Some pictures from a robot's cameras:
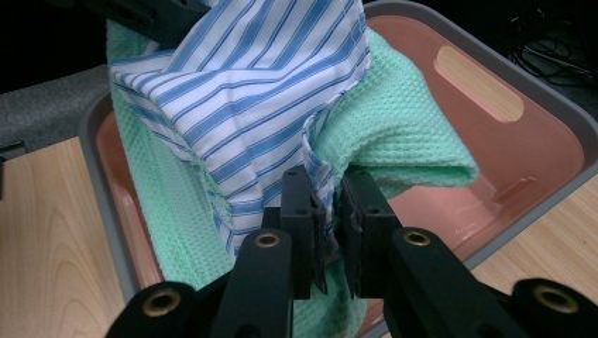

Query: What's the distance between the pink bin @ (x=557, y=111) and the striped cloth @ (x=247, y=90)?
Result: The distance separating the pink bin @ (x=557, y=111) and the striped cloth @ (x=247, y=90) is roughly 20.9cm.
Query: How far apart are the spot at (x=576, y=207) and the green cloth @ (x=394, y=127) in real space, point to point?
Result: Measured in 3D, the distance from the spot at (x=576, y=207) to the green cloth @ (x=394, y=127) is 26.7cm.
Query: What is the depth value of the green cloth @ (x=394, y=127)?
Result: The depth at the green cloth @ (x=394, y=127) is 9.4cm.
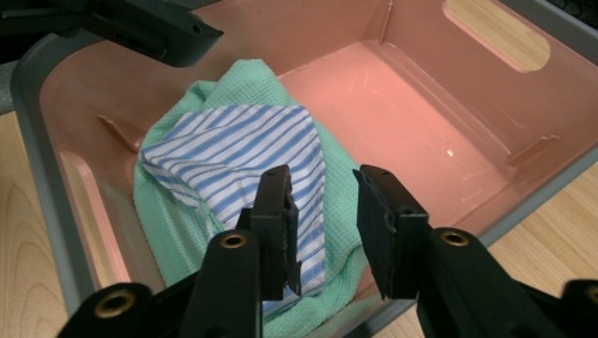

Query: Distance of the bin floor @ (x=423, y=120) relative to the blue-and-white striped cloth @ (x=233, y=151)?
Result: The segment joining the blue-and-white striped cloth @ (x=233, y=151) and the bin floor @ (x=423, y=120) has a length of 15.1cm.
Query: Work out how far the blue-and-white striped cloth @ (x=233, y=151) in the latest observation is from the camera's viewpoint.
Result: Seen from the camera, the blue-and-white striped cloth @ (x=233, y=151) in the latest observation lies at a depth of 19.7cm.
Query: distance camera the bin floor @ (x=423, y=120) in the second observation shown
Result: The estimated depth of the bin floor @ (x=423, y=120) in the second observation shown from the camera is 24.3cm.
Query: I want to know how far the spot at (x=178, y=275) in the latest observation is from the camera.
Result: From where the picture was taken, the spot at (x=178, y=275) in the latest observation is about 17.9cm away.
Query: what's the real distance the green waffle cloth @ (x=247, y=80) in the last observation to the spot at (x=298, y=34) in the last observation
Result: Measured point to point, the green waffle cloth @ (x=247, y=80) in the last observation and the spot at (x=298, y=34) in the last observation are 6.5cm apart.
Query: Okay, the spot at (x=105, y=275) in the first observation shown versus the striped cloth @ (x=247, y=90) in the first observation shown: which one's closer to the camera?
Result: For the spot at (x=105, y=275) in the first observation shown versus the striped cloth @ (x=247, y=90) in the first observation shown, closer to the camera is the striped cloth @ (x=247, y=90) in the first observation shown.
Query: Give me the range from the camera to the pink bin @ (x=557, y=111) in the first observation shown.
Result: The camera is separated from the pink bin @ (x=557, y=111) in the first observation shown by 19.9cm.
